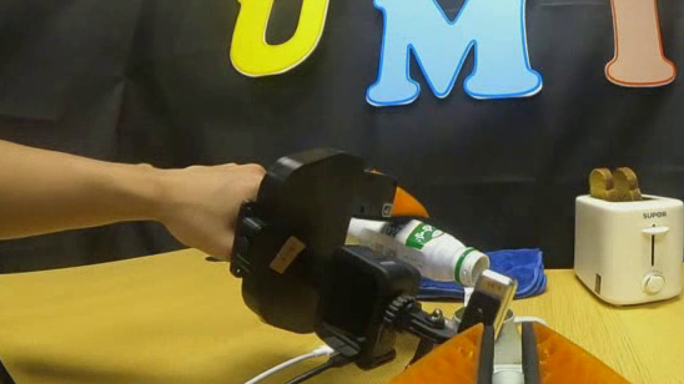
Q1. Where along the depth axis is the small pale knob at pixel (507, 379), counting from the camera?
A1. 9.4 cm.

Q2. Which is nearer to the camera, would you say: point (395, 161) or point (367, 312)?
A2. Point (367, 312).

Q3. Which one is farther, camera-wise: point (506, 29) or point (436, 306)?
A3. Point (506, 29).

